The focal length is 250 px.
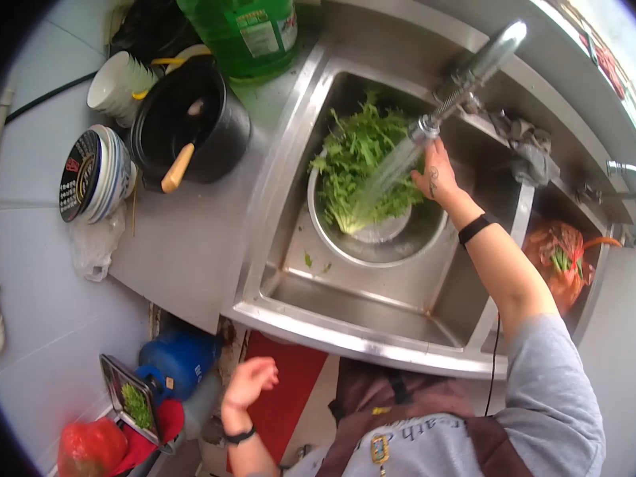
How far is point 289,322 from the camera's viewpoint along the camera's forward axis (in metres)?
0.487

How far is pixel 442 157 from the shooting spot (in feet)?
1.318

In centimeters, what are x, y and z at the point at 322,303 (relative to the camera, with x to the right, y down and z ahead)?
(1.3, 19.4, 72.0)

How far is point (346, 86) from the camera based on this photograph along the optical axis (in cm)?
49.2

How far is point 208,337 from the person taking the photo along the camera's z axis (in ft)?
4.022

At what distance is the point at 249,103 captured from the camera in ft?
1.586

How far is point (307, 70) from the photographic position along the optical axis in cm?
42.2

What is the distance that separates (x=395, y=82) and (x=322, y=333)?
1.855ft

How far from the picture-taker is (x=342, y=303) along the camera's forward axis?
0.725 metres

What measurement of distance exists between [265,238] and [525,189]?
62.7 centimetres

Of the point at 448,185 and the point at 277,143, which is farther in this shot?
the point at 277,143

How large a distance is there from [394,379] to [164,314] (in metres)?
1.177

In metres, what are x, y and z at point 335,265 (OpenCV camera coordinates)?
(0.052, 0.080, 0.734)

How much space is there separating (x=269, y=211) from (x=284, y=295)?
0.342m

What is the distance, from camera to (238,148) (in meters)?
0.483

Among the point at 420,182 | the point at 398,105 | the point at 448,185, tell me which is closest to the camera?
the point at 448,185

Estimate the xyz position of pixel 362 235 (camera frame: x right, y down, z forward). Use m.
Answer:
(0.132, -0.010, 0.717)

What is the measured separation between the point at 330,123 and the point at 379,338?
524 millimetres

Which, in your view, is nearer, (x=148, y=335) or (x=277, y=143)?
(x=277, y=143)

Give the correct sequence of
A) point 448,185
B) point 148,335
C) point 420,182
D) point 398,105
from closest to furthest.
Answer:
point 448,185 < point 420,182 < point 398,105 < point 148,335

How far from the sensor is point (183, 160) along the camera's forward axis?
307 millimetres

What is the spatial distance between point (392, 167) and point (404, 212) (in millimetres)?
261
